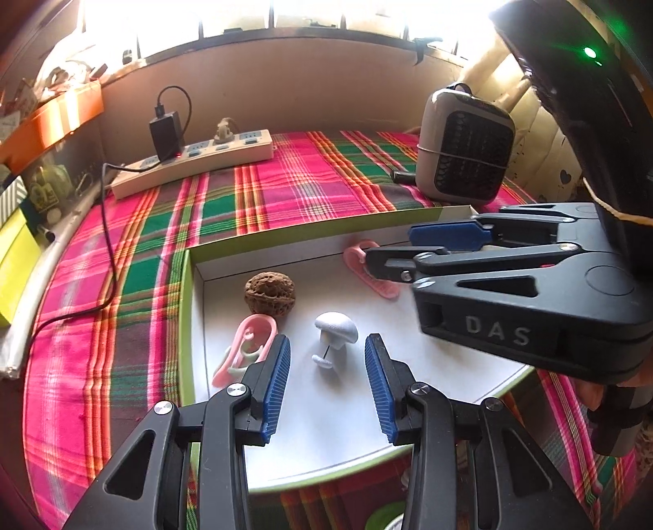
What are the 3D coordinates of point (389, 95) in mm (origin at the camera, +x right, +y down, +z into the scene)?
(136, -387, 421)

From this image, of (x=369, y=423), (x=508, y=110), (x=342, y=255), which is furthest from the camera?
(x=508, y=110)

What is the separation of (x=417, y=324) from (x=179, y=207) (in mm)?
266

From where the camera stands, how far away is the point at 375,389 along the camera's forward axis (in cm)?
9.5

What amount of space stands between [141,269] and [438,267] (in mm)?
225

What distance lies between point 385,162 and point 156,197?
1.048 ft

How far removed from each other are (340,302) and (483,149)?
224 millimetres

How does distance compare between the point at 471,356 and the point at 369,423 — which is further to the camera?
the point at 471,356

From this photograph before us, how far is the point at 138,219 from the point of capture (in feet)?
0.75

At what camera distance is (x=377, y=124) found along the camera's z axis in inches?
18.49

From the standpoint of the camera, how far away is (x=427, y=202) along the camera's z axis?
259 millimetres

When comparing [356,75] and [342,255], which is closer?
[342,255]

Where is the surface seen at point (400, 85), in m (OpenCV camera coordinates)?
(0.159, -0.410, 0.404)

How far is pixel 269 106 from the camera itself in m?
0.40

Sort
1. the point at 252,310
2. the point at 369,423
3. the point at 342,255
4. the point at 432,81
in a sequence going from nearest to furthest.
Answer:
the point at 369,423
the point at 252,310
the point at 342,255
the point at 432,81

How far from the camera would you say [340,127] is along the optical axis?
461mm

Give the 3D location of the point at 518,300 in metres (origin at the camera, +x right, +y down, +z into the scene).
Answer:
(0.050, 0.006, 0.052)

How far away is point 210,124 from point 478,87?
58.4cm

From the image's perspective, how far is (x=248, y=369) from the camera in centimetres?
9.1

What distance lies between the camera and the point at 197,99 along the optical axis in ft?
1.14

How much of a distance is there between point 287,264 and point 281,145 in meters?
0.27

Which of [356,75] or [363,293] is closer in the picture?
[363,293]

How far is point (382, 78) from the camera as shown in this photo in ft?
1.28
